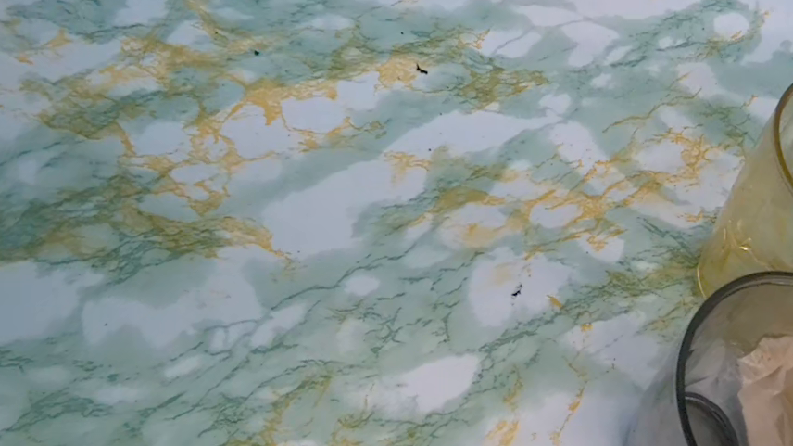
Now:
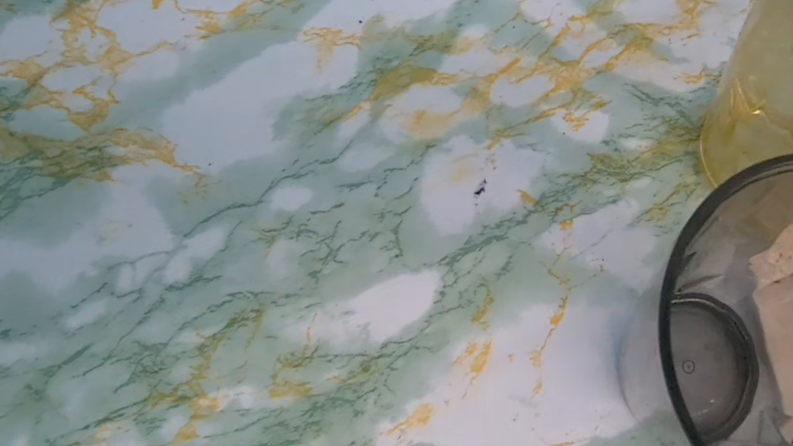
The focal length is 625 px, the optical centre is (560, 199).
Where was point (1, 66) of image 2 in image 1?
[139, 158]
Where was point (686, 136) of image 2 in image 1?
[686, 263]
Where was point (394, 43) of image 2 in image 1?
[455, 168]
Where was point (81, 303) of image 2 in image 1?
[179, 357]
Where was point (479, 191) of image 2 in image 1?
[515, 293]
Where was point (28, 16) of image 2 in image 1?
[166, 121]
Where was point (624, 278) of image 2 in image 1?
[632, 376]
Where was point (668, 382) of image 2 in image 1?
[684, 421]
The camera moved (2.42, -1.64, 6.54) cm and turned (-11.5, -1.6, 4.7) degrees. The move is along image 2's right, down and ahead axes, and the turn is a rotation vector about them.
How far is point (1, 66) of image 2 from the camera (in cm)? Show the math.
Match in image 1: (139, 158)
Lens distortion: small, but non-square pixels can throw off triangulation
Estimated depth ≈ 28.9 cm
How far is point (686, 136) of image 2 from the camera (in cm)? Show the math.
Match in image 1: (686, 263)
Lens distortion: small
Corrected for the turn = (686, 263) rotated by (11.5, 1.6, -4.7) degrees = (704, 126)
Disparity in x = 704 − 686 = 18 px
Pixels from centre = 704 − 560 = 144 px
Depth = (focal length × move right − pixels from centre × move ahead) / disparity = (625 × 2.42 − 144 × 6.54) / 18 = (1512.5 − 941.76) / 18 = 570.74 / 18 = 31.7 cm
